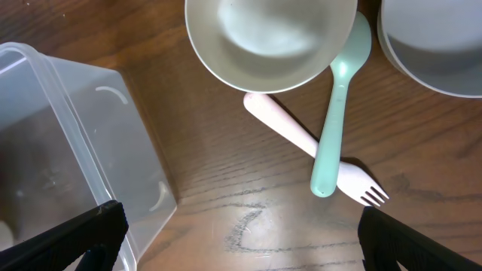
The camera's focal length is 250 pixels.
> Assuming the white bowl at (272, 38) stays put, should the pale fork at (280, 123) be carried down or up in the picture to reach it?
A. down
B. up
B. up
> Would the pale fork at (280, 123) be to the right of the fingers in this picture?
A. Yes
B. No
A. Yes
> Right or left — which way should the gripper go to back away from the white bowl at (272, 38)?
A. left
B. right
A. left
> To line up with the mint spoon at (337, 113), does the gripper go right or left?
A. left
B. right
B. right
> In the frame, which way do you look from the mint spoon at (337, 113) to find the white bowl at (272, 38): down or up?
A. up
B. down
A. up
